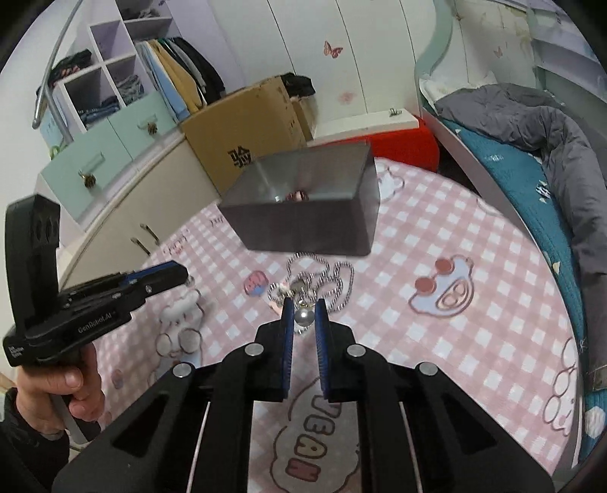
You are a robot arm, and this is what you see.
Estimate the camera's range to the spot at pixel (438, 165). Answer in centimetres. 135.4 cm
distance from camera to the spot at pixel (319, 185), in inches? 11.0 in
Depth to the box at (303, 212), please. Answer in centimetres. 18.9 cm
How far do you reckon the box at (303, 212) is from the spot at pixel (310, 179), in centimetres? 10.2 cm
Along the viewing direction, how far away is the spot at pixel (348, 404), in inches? 5.1 in
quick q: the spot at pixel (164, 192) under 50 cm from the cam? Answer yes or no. No
